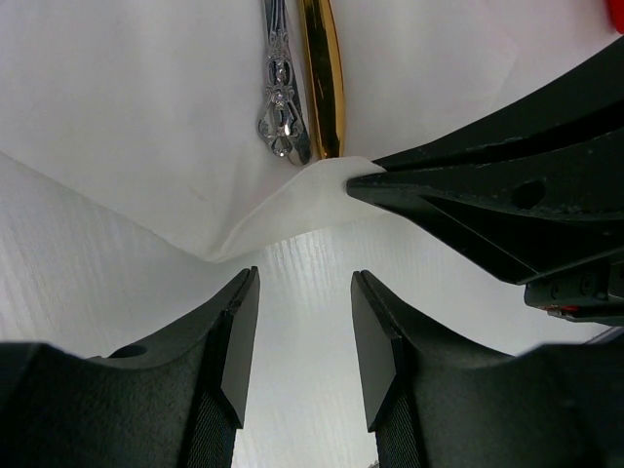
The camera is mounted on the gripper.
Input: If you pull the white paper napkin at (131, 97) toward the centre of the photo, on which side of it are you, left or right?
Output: Right
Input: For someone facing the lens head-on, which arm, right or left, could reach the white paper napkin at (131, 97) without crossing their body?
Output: Right
